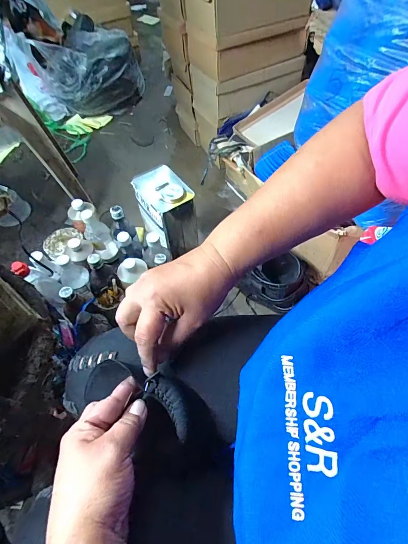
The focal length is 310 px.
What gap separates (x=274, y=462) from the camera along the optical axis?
0.17 meters

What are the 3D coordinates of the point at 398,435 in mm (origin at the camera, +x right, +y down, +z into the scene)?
(94, 79, 142)

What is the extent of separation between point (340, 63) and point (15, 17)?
699 millimetres

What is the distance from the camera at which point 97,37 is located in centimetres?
127.1

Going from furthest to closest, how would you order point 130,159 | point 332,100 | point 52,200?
point 130,159 > point 52,200 > point 332,100

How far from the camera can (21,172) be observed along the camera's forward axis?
1197 mm

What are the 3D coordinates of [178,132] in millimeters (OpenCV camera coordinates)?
(-106, -590, 1358)

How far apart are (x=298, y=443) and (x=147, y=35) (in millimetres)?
2155

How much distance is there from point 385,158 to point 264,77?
2.849 ft

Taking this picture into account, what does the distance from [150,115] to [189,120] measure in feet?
0.88

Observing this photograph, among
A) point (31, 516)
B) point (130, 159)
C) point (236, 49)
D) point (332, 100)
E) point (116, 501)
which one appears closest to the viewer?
point (116, 501)

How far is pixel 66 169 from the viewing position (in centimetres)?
92.9

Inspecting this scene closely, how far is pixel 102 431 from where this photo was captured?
0.815 ft

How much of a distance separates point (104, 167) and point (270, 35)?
0.72 meters

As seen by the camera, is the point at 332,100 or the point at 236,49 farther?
the point at 236,49

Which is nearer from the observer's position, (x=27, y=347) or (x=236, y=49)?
(x=27, y=347)

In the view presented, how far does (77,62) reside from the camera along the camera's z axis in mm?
1250

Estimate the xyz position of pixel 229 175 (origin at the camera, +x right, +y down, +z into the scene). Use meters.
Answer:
(0.095, -0.343, 1.123)

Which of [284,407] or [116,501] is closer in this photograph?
[284,407]

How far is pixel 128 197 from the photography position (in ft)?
3.45

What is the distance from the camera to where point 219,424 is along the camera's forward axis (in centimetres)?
30.0

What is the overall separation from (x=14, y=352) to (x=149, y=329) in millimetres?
344

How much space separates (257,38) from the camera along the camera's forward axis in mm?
872
